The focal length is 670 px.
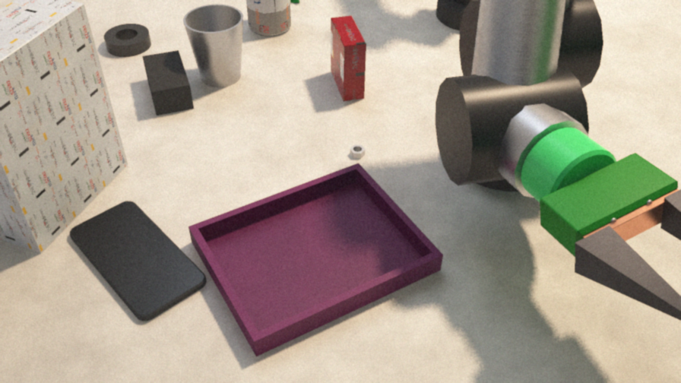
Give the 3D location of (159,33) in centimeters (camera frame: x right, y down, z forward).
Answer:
(-27.7, -24.3, 102.0)

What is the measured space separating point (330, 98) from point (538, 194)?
0.392 m

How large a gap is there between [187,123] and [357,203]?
0.859 feet

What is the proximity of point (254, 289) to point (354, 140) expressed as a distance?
259 mm

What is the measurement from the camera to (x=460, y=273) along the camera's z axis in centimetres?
67.1

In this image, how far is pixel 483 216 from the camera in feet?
2.397

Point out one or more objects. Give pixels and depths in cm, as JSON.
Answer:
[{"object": "phone", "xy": [137, 260], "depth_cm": 67.0}, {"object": "tray", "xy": [311, 255], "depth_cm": 68.3}, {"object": "nut", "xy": [358, 153], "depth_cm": 79.7}]

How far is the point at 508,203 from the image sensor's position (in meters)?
0.747

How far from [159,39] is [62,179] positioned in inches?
15.11

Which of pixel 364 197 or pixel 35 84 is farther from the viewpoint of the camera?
pixel 364 197

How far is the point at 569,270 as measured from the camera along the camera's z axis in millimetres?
675

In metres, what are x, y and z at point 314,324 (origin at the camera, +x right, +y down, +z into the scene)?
(-0.024, 0.123, 0.615)

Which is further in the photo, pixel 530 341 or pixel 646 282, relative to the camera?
pixel 530 341

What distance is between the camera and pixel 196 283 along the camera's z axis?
64.8 cm

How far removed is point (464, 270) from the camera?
67.3 centimetres

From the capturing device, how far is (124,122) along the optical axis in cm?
85.2

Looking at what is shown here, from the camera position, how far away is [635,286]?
47.4cm

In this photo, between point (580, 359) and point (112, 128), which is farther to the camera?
point (112, 128)
